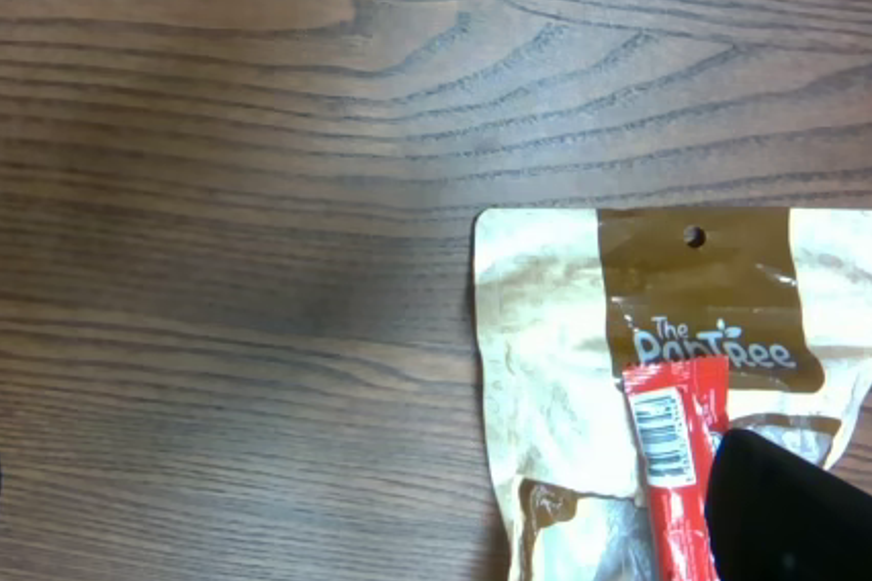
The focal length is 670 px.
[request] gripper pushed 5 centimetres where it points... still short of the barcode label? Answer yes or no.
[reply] yes
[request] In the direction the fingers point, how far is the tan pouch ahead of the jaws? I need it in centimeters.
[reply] 13.3
